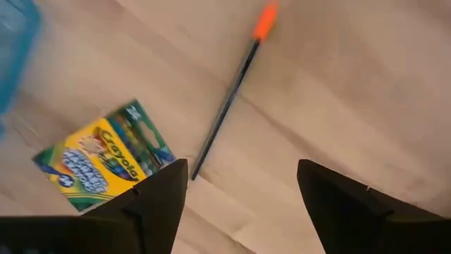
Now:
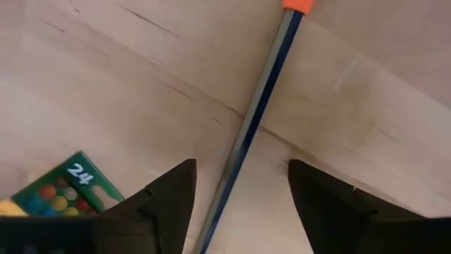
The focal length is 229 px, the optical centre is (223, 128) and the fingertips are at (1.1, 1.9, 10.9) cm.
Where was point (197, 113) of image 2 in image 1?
[206, 87]
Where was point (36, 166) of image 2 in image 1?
[107, 105]
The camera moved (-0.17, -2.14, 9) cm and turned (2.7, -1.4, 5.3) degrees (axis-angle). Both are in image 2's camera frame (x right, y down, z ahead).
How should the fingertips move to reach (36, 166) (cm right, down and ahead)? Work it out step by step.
Match in image 1: (107, 105)
Lens distortion: small
Without the rotation = (107, 105) rotated by (-2.7, 1.4, -5.3) degrees = (113, 126)
Parallax in x = 113 - 36 = 77 px
Pixels from centre = 113 - 223 = -110 px
Depth = (focal length * move right - pixels from centre * move ahead) / parallax = (229 * (-0.17) - (-110) * 9) / 77 = (-38.93 - (-990)) / 77 = 951.07 / 77 = 12.4 cm
Right of the camera = (x - centre x) * depth / focal length = (36 - 223) * 12.4 / 229 = -10.1 cm
Down from the camera = (y - centre y) * depth / focal length = (166 - 128) * 12.4 / 229 = 2.1 cm
From the fingertips = (right, down, depth) - fingertips = (-10.1, 2.1, 12.4) - (1.1, 1.9, 10.9) = (-11.2, 0.2, 1.5) cm
Between the fingers? no
